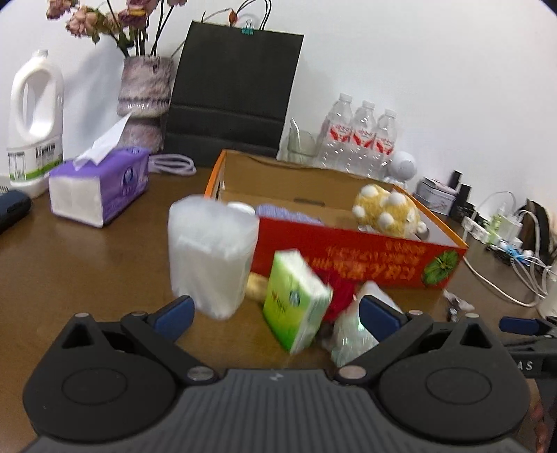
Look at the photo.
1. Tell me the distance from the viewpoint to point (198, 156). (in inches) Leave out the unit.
20.4
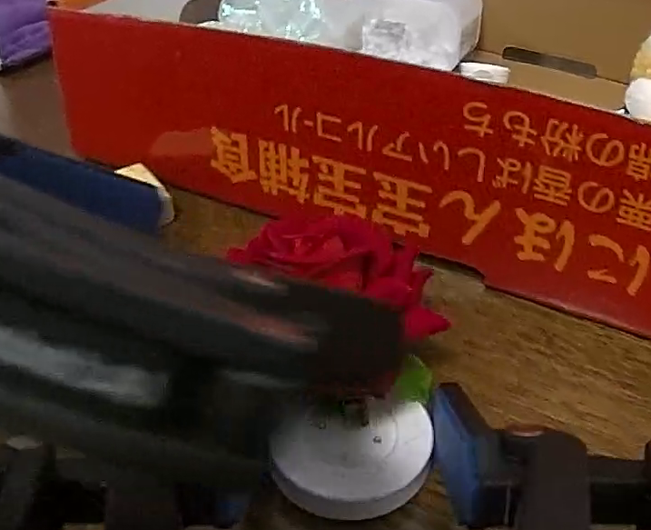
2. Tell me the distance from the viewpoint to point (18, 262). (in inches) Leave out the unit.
2.7
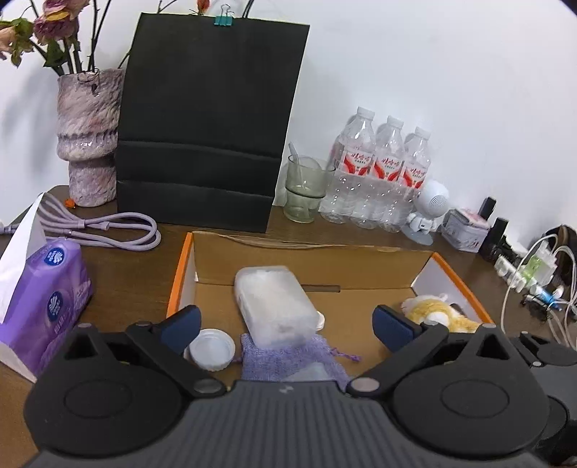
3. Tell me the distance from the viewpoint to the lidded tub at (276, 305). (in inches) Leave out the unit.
9.7
